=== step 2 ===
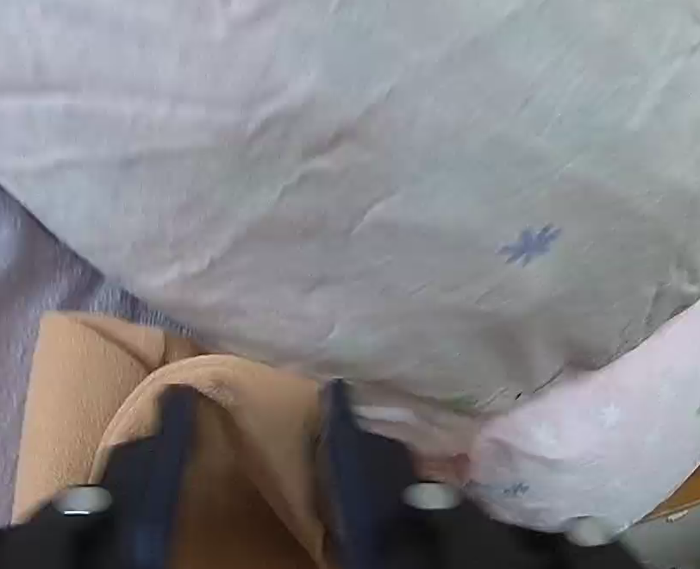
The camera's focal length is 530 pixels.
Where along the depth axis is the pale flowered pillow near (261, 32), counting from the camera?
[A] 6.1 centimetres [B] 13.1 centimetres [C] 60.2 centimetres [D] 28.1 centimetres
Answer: [B] 13.1 centimetres
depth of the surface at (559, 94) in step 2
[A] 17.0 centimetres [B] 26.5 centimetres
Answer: [A] 17.0 centimetres
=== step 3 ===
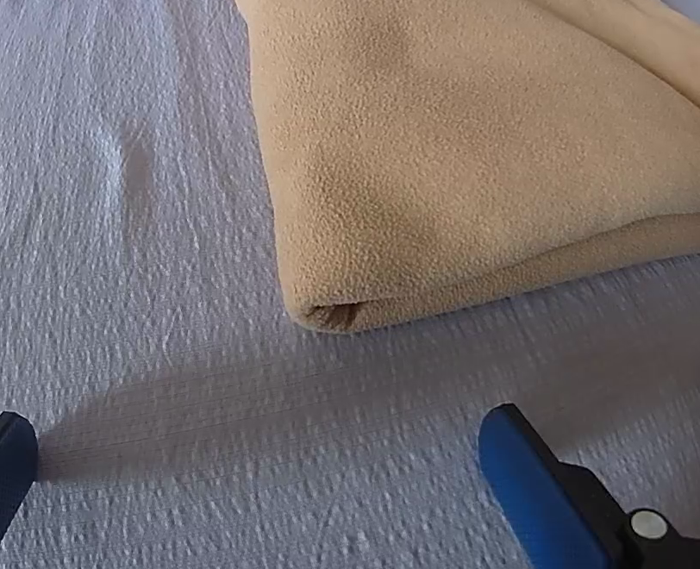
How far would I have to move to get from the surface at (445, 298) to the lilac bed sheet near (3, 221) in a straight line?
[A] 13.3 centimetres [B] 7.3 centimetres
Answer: [A] 13.3 centimetres
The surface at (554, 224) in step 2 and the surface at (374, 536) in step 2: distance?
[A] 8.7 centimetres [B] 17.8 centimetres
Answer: [B] 17.8 centimetres
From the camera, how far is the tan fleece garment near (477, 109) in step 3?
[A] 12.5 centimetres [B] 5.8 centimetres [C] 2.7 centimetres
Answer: [A] 12.5 centimetres
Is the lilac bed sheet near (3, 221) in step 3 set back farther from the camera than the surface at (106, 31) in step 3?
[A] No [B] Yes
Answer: [A] No
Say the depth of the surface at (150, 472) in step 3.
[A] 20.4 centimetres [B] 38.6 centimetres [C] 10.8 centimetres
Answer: [C] 10.8 centimetres
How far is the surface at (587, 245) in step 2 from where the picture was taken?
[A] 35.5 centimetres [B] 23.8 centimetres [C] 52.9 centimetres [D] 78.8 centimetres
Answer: [B] 23.8 centimetres
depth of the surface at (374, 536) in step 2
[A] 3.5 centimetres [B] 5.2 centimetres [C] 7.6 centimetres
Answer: [C] 7.6 centimetres
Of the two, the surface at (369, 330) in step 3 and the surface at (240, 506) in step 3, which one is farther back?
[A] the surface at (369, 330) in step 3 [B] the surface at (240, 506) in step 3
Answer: [A] the surface at (369, 330) in step 3
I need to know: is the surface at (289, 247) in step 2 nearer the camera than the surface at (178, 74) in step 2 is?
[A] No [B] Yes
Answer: [A] No
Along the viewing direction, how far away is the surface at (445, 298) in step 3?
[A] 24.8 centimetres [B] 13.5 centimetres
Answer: [B] 13.5 centimetres
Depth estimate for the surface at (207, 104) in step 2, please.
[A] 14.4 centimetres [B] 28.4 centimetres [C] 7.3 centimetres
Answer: [A] 14.4 centimetres
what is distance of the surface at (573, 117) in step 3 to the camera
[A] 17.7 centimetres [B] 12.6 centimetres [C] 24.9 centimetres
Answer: [B] 12.6 centimetres
